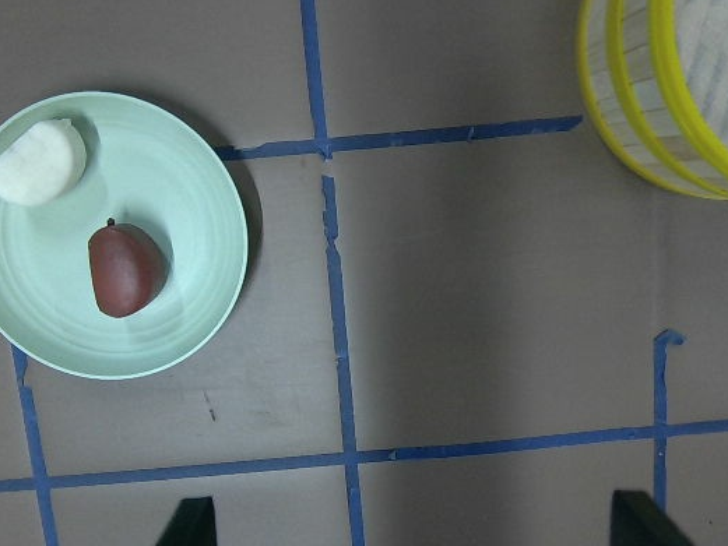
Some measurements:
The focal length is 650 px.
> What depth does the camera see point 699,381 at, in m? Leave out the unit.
0.497
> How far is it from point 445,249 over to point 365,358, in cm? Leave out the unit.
10.2
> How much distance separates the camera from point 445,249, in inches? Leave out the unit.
18.8
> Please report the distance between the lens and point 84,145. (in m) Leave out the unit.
0.458
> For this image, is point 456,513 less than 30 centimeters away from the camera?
No.
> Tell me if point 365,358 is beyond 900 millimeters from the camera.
No.
